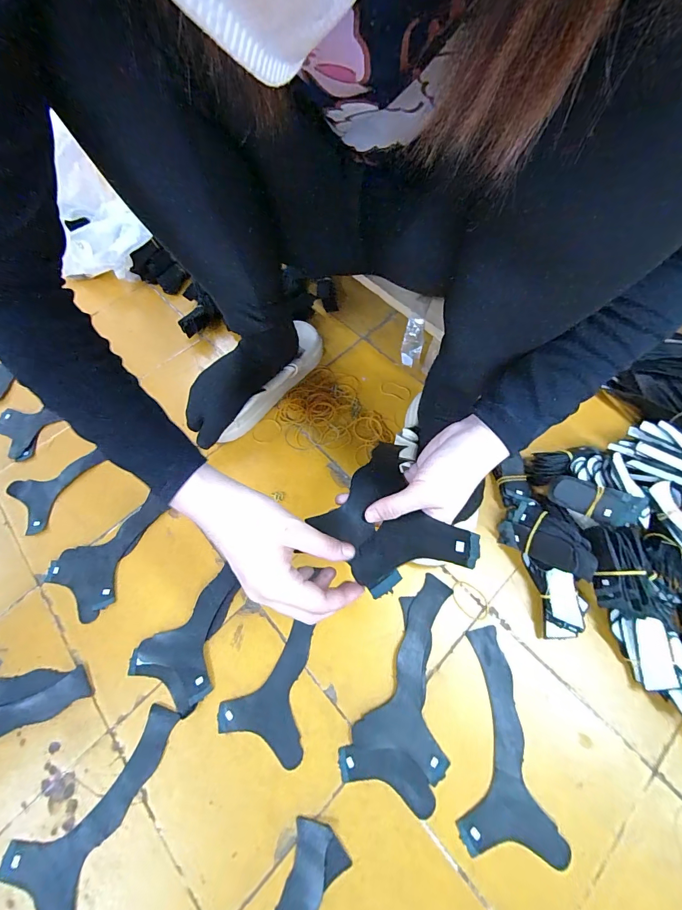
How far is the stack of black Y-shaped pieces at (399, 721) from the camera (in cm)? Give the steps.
Endpoints: (430, 574), (346, 783)
Actual span ≈ 25.2 cm
Span in pixels = sqrt((430 - 346)^2 + (783 - 574)^2) = 225 px
Focal length ≈ 370 px
Distance from the camera = focal length * actual span / span in pixels = 370 * 25.2 / 225 = 41.4 cm
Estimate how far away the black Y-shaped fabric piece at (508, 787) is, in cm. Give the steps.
Endpoints: (478, 628), (559, 871)
Actual span ≈ 27.0 cm
Span in pixels = sqrt((559 - 478)^2 + (871 - 628)^2) = 256 px
Distance from the camera = focal length * actual span / span in pixels = 370 * 27.0 / 256 = 39.0 cm
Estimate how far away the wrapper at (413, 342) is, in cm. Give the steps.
Endpoints: (418, 317), (407, 367)
Actual span ≈ 7.4 cm
Span in pixels = sqrt((418 - 407)^2 + (367 - 317)^2) = 51 px
Distance from the camera = focal length * actual span / span in pixels = 370 * 7.4 / 51 = 53.7 cm
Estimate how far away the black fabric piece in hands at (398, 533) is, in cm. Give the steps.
Endpoints: (372, 451), (473, 568)
Actual span ≈ 14.1 cm
Span in pixels = sqrt((473 - 372)^2 + (568 - 451)^2) = 155 px
Distance from the camera = focal length * actual span / span in pixels = 370 * 14.1 / 155 = 33.7 cm
